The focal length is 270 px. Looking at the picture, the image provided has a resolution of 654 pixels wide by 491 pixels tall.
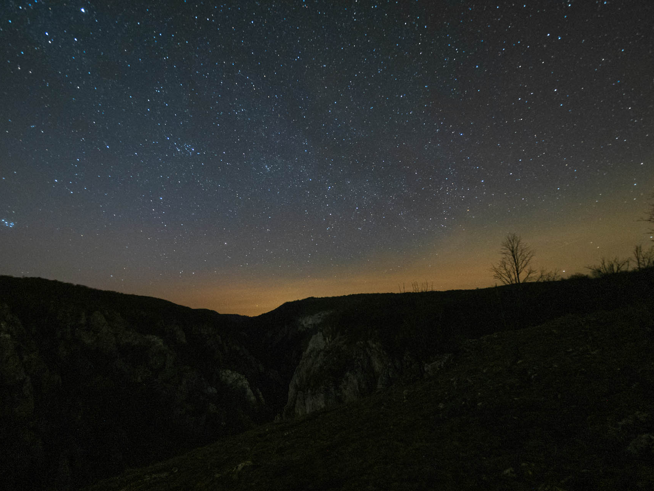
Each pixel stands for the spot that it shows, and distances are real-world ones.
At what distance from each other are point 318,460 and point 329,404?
1798 centimetres

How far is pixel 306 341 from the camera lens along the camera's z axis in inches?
2489

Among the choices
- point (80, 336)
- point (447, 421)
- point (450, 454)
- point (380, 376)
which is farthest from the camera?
point (80, 336)

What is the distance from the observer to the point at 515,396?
287 inches

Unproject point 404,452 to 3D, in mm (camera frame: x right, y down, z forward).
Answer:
(1658, 4406, 5743)

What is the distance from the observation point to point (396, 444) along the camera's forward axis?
20.4 ft

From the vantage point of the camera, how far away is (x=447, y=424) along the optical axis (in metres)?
6.81

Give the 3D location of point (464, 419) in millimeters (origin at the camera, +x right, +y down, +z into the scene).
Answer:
(3453, 4391, 6777)

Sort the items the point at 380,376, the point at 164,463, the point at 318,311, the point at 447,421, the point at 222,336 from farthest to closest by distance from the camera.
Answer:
the point at 318,311 → the point at 222,336 → the point at 380,376 → the point at 164,463 → the point at 447,421

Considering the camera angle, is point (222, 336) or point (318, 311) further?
point (318, 311)

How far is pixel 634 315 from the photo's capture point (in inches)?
446

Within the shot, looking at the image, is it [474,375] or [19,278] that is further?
[19,278]

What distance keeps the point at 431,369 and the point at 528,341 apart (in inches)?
175

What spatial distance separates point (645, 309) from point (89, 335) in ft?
157

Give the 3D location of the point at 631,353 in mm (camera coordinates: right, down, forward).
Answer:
(9058, 3231, 8053)

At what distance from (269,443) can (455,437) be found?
572 centimetres

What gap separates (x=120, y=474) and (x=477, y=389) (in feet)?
40.2

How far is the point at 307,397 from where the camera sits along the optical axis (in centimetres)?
2441

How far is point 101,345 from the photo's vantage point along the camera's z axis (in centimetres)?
3333

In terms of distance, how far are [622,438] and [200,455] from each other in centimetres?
1100

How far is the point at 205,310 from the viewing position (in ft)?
203

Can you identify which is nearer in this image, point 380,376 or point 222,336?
point 380,376

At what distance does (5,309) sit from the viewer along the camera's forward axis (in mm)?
27532
